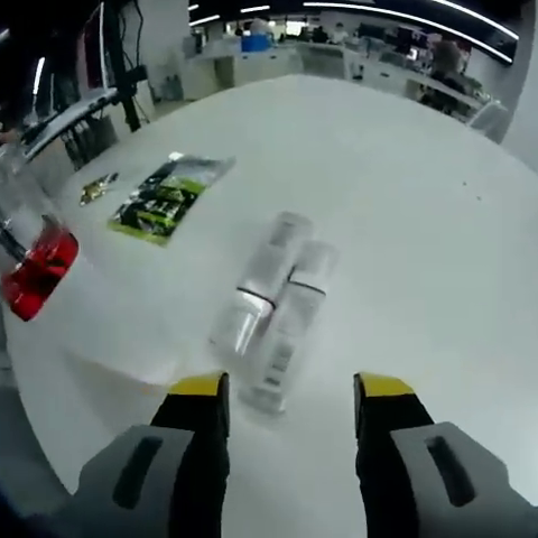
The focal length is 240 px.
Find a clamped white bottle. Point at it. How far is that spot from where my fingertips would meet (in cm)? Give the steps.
Where the fingertips would meet: pixel (312, 367), depth ≈ 12.8 cm
Clamped white bottle: pixel (276, 367), depth ≈ 12.7 cm
Ahead = object depth - fingertip depth = 12.7 - 12.8 = -0.1 cm
Right of the fingertips ≈ -2.1 cm
Down from the fingertips ≈ -0.1 cm
Total distance = sqrt(ahead^2 + right^2 + down^2) = sqrt((-0.1)^2 + (-2.1)^2 + (-0.1)^2) = 2.1 cm
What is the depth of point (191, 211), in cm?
23.5
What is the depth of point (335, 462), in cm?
11.5
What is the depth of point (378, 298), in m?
0.183
